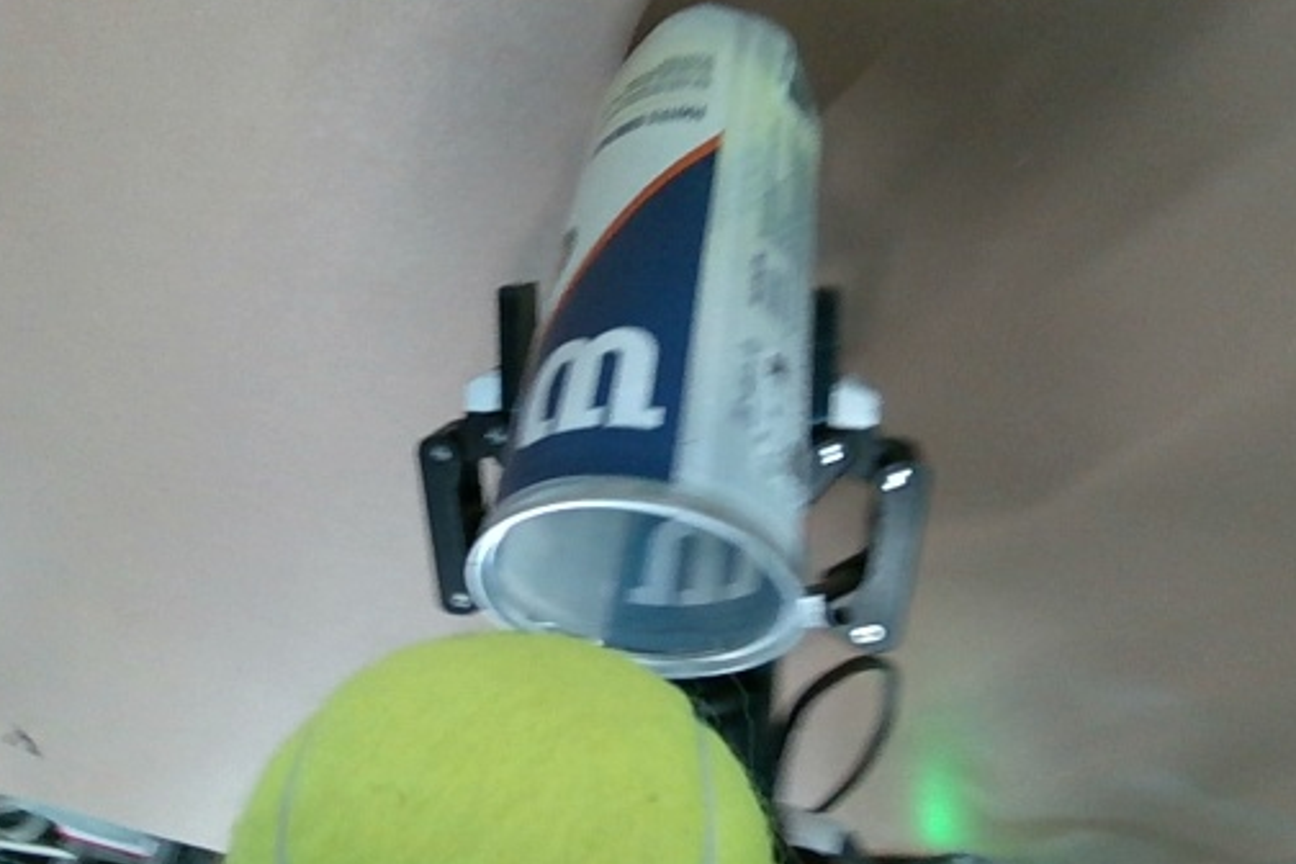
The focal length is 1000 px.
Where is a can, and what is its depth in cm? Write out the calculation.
Location: (641, 533)
Endpoints: (550, 298), (809, 375)
Size in pixels = sqrt((809 - 550)**2 + (375 - 298)**2) = 270 px
Real size ~ 7.0 cm
Depth = focal length * real size / size in pixels = 1000 * 7.0 / 270 = 25.9 cm
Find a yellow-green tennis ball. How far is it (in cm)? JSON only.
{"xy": [505, 860], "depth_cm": 10.8}
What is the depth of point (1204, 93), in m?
0.325
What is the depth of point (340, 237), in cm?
42.8
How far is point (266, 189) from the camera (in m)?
0.414
